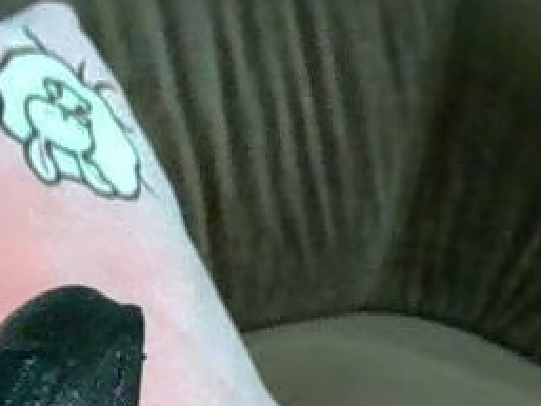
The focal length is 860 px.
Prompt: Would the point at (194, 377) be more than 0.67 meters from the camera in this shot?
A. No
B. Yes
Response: A

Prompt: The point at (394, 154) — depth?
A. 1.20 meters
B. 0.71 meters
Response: B

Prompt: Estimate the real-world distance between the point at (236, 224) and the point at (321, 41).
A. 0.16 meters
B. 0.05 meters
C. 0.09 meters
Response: A

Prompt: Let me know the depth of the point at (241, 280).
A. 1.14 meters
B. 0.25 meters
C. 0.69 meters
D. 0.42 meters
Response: C

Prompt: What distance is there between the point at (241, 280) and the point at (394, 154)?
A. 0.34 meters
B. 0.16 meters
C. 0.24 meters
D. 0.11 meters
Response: B

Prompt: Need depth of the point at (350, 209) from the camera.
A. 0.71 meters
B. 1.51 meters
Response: A

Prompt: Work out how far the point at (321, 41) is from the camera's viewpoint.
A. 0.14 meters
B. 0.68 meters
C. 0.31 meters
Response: B

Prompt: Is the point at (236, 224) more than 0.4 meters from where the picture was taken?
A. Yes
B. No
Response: A

